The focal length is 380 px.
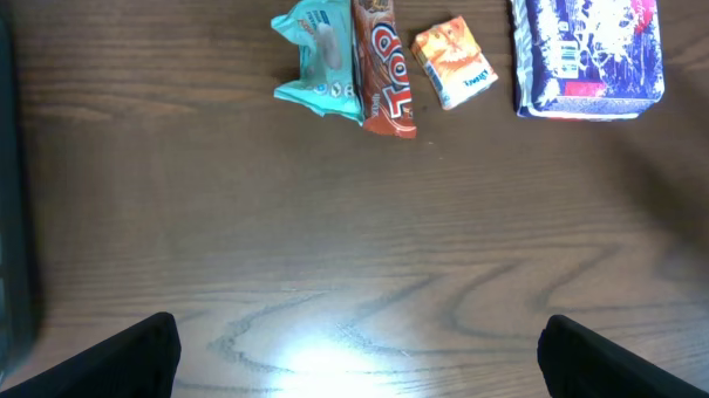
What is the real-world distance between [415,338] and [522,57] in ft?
0.937

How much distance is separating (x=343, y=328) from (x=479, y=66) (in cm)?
27.3

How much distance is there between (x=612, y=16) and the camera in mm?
335

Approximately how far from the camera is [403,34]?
375 mm

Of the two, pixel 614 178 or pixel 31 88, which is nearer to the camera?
pixel 31 88

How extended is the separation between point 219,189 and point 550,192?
1.059 feet

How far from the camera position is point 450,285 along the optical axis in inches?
14.41

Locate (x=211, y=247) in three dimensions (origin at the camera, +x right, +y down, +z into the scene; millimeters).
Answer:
(-129, 44, 344)

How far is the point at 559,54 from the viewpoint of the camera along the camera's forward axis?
1.079 ft

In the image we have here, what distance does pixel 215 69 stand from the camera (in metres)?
0.354

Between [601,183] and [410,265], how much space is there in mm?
219

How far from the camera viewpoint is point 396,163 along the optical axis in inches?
14.46

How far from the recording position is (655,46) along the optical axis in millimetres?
342

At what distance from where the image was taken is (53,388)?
62 millimetres

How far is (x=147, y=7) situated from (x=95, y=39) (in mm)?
54

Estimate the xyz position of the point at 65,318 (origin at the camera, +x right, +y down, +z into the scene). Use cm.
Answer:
(-25.1, 10.4, 32.8)

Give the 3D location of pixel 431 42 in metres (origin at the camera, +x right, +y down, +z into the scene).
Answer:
(0.071, -0.143, 0.347)

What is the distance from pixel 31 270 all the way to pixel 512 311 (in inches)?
17.33

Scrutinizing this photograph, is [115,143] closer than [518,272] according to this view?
Yes

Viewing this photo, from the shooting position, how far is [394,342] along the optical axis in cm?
35.7
